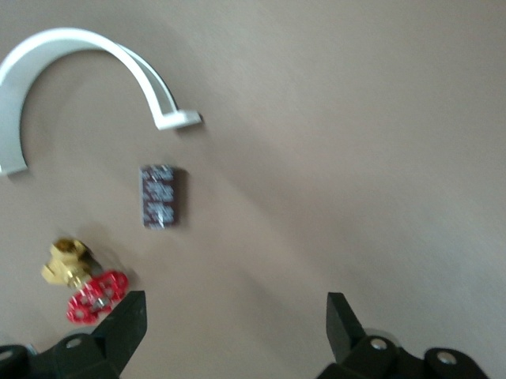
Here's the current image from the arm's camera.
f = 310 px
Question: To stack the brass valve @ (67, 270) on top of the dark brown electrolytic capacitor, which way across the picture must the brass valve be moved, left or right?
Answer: right

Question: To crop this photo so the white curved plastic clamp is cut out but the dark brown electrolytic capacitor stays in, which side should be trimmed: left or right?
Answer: left

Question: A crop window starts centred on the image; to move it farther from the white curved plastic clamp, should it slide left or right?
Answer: right

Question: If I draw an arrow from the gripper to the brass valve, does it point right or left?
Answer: left

